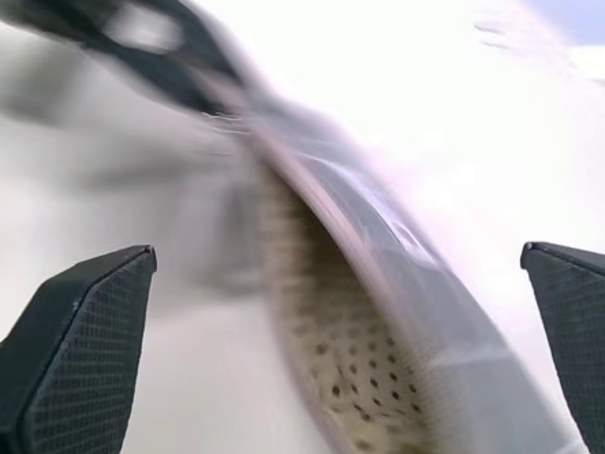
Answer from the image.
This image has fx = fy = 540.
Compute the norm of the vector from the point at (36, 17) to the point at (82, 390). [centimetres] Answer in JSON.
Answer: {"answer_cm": 15.8}
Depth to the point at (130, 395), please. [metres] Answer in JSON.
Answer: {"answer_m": 0.086}
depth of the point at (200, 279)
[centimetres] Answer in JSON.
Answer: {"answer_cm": 22.3}
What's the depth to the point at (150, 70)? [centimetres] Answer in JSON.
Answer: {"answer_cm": 20.7}
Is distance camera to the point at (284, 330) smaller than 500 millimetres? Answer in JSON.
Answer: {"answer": true}
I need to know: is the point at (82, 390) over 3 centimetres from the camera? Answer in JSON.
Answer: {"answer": true}
